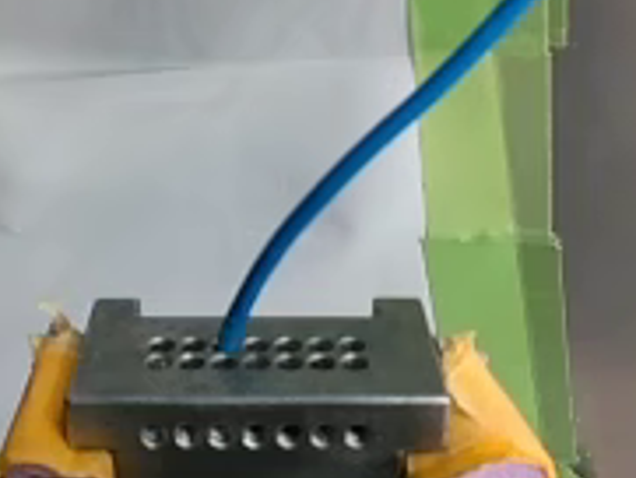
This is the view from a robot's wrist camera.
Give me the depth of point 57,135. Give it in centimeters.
38.8cm
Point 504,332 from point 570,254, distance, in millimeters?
41mm
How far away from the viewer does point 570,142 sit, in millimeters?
321mm
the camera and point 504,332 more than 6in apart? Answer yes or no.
yes
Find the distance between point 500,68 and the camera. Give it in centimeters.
31.2cm
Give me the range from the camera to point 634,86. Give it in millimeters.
306mm
